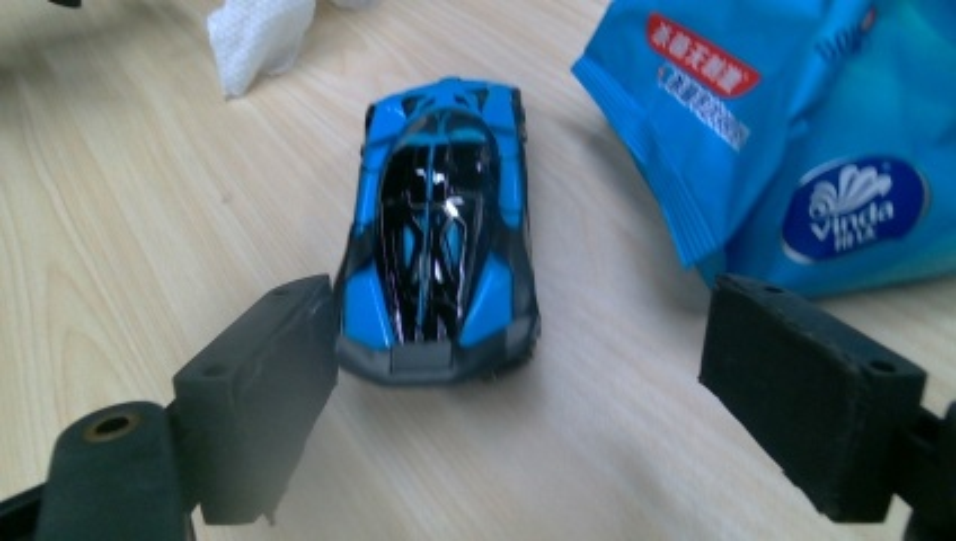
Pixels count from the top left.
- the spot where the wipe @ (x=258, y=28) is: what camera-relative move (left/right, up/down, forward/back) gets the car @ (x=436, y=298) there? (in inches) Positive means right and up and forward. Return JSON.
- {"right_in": -4.0, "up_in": 5.3, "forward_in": 4.3}
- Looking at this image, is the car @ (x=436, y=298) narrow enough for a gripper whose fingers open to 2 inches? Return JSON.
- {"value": false}
